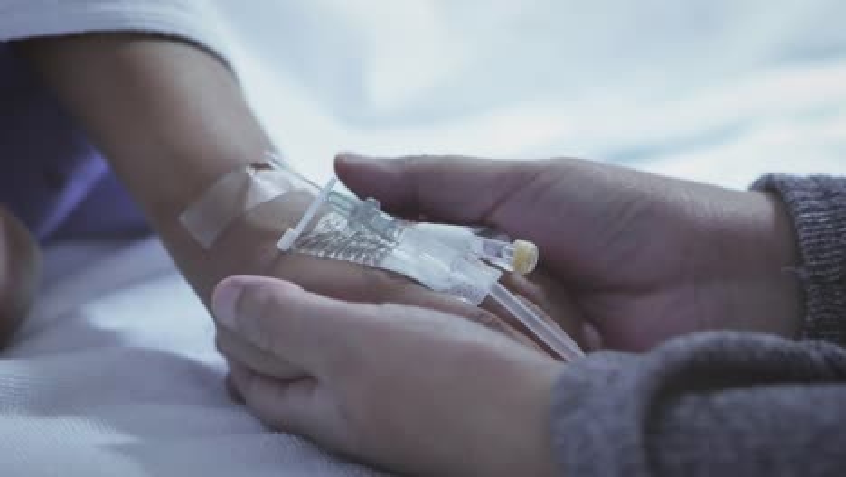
Query: How much distance separates the camera from the white medical tape located at (234,199)?
A. 26.5cm
B. 49.3cm
Result: B
